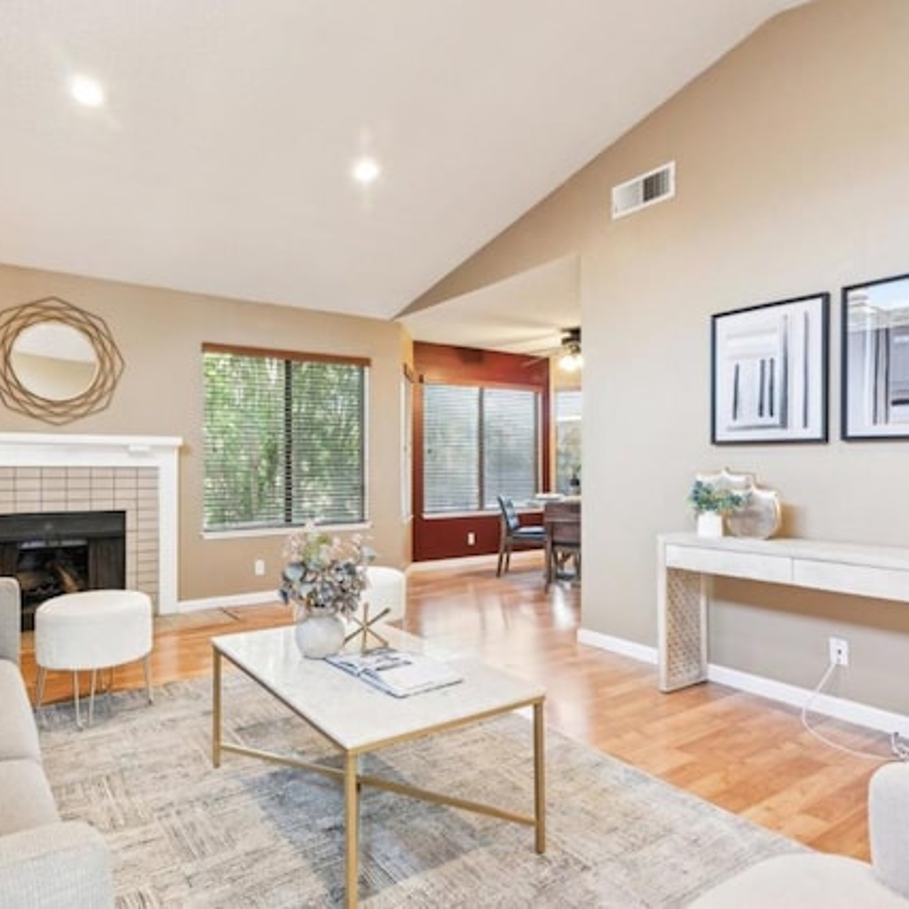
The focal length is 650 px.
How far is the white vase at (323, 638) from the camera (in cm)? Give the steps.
Edges: (294, 634), (345, 634)
True size ≈ 17.3 cm
Size in pixels = 345 − 294 = 51 px
Distance from the camera = focal length × true size ÷ size in pixels = 650 × 17.3 ÷ 51 = 220.5 cm
